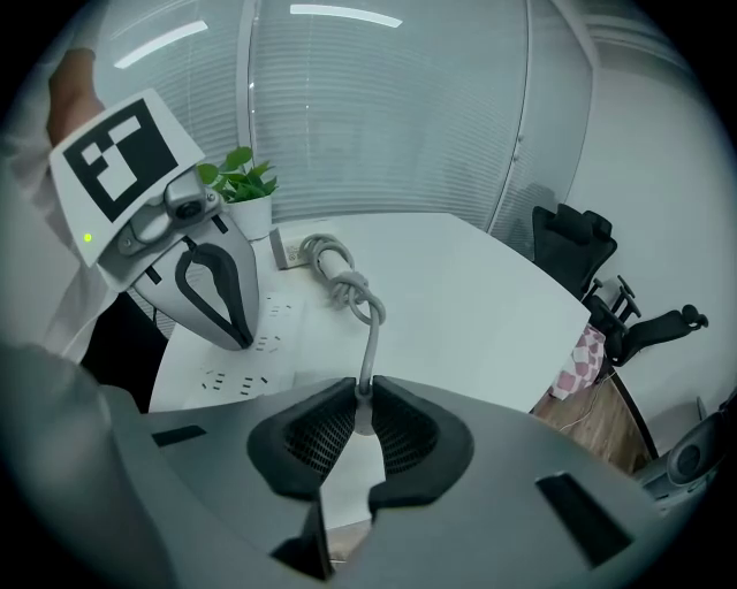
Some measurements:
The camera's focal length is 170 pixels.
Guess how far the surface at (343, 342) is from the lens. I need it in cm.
Looks like 19.3 cm.
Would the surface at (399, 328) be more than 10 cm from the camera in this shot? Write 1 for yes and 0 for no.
1
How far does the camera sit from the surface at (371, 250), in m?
Maybe 0.363 m.
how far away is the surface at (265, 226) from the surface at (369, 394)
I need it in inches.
Around 16.9 in.
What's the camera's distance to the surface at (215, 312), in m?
It's 0.112 m away.
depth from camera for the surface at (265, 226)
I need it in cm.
37.1 cm from the camera.
